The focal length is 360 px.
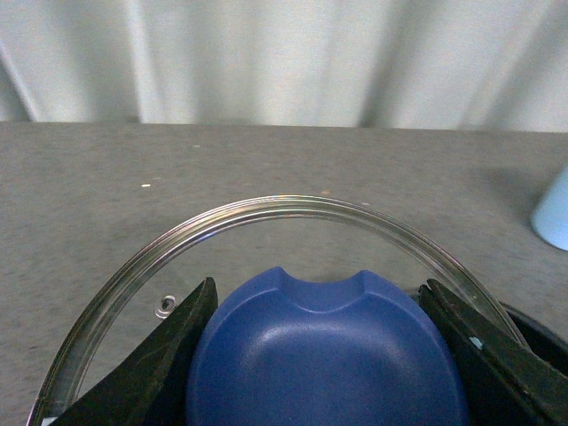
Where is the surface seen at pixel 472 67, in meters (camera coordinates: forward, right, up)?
(0.408, 0.220, 0.175)

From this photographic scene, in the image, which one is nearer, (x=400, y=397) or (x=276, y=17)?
(x=400, y=397)

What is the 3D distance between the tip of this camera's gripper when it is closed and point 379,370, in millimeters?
30

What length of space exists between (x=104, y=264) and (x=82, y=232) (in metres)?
0.05

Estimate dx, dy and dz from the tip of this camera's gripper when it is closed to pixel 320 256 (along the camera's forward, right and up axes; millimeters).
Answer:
(231, 26, -14)

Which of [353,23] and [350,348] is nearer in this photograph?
[350,348]

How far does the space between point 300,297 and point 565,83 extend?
1.786 ft

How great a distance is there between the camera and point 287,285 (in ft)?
0.27

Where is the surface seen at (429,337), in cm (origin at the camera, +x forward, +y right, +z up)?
(7.6, 3.1, -2.6)

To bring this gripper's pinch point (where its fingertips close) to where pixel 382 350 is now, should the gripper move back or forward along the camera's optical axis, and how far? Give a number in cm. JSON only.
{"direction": "back", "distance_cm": 2.2}

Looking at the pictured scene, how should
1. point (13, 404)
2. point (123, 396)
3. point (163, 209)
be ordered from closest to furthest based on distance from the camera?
point (123, 396) → point (13, 404) → point (163, 209)

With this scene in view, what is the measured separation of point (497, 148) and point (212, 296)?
511 millimetres

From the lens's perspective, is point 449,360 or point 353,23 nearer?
point 449,360

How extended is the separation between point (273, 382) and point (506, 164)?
1.609 ft

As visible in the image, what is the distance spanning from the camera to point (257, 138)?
45.1 cm

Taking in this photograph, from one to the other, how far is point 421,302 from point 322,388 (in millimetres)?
37

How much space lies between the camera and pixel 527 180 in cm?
43.6

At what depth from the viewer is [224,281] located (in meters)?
0.31

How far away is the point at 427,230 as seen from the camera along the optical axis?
36.4 centimetres

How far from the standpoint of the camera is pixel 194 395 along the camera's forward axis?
0.235 feet

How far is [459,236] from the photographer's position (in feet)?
1.19

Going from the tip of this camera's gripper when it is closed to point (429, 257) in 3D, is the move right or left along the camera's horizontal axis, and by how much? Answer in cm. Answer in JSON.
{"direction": "right", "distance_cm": 5.0}

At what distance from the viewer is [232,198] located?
0.38 m

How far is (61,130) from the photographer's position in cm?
43.7

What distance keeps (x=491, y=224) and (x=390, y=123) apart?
18.3 centimetres

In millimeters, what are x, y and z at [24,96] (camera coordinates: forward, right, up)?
(405, -299, 141)

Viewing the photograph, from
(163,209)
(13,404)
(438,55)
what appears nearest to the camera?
(13,404)
